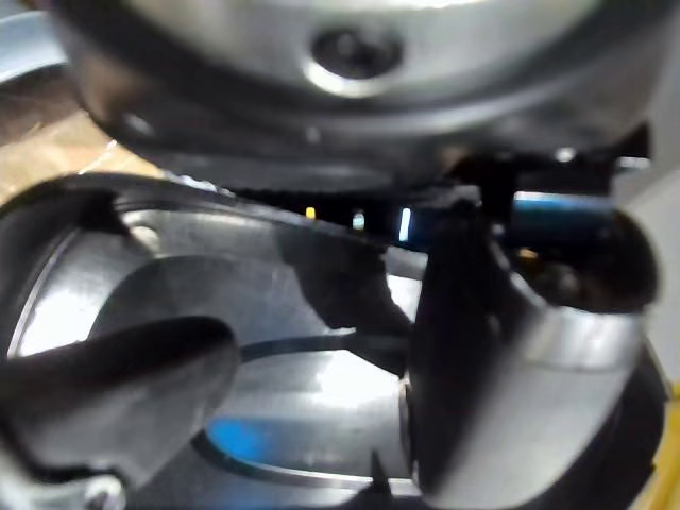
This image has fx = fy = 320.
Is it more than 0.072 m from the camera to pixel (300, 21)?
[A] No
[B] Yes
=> [A] No
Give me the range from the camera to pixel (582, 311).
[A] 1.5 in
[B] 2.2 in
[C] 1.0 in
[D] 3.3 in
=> [A] 1.5 in
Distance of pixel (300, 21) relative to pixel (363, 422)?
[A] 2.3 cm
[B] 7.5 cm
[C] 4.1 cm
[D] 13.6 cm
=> [D] 13.6 cm
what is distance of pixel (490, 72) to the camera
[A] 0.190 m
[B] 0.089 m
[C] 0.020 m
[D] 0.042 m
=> [D] 0.042 m
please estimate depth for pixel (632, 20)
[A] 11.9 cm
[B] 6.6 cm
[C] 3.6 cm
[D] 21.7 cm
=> [C] 3.6 cm
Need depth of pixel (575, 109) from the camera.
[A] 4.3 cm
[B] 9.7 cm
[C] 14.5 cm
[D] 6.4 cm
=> [A] 4.3 cm
